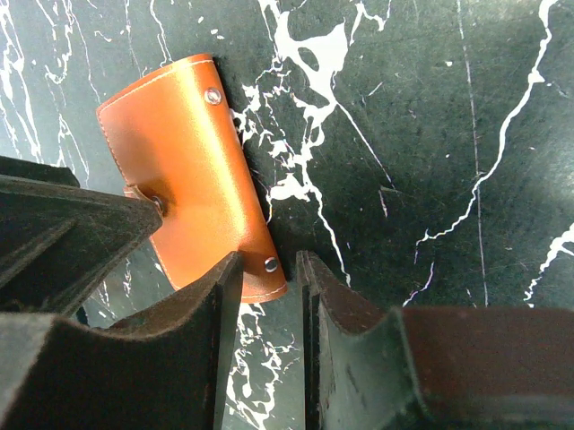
The depth of the point at (96, 314) is 350 mm.
From the lens, the point at (240, 137) is about 147 mm away.
The point at (305, 286) sits 111 mm from the camera.
As for the point at (552, 162) and the point at (341, 89), the farther away is the point at (341, 89).
